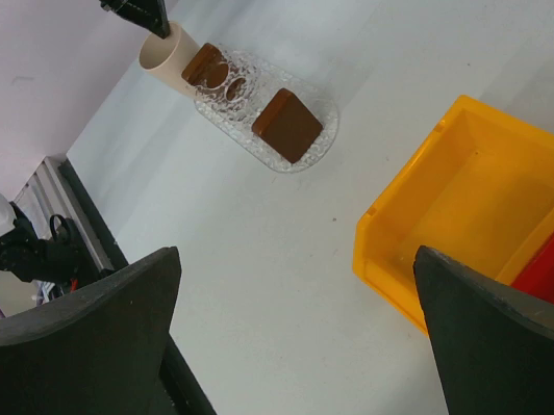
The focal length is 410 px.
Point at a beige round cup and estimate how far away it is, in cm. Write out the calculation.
Position in the image: (164, 51)
Endpoints: (162, 80), (190, 36)
Size in pixels = √((190 - 162)² + (80 - 36)²) = 52 px
Real size ≈ 6.9 cm
Depth = focal length × real size / size in pixels = 410 × 6.9 / 52 = 54.4 cm
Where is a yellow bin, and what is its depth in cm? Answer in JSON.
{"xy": [489, 185], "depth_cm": 37.5}
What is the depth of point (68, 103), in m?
0.80
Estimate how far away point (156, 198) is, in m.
0.62
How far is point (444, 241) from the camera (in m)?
0.38
